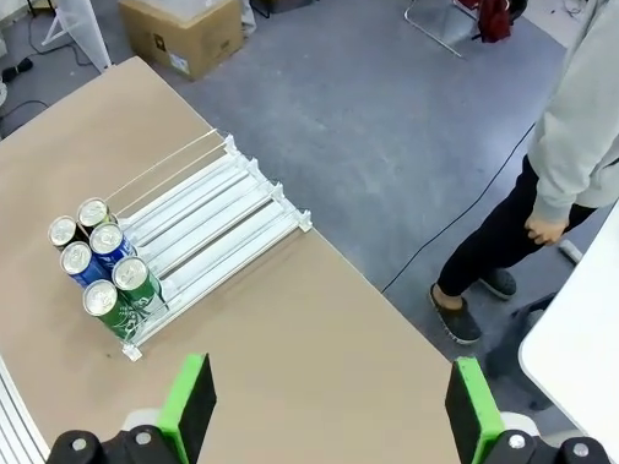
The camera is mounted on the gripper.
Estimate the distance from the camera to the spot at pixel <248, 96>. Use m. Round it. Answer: That's 2.1 meters.
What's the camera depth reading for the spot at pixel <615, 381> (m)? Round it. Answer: Roughly 0.6 meters from the viewpoint.
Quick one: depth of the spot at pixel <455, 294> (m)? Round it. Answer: About 1.5 meters from the camera.
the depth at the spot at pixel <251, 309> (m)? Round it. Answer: Looks like 0.7 meters.
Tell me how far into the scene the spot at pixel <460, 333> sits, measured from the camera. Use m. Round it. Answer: 1.5 meters from the camera.
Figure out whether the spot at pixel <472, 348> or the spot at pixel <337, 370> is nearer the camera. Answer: The spot at pixel <337, 370> is in front.
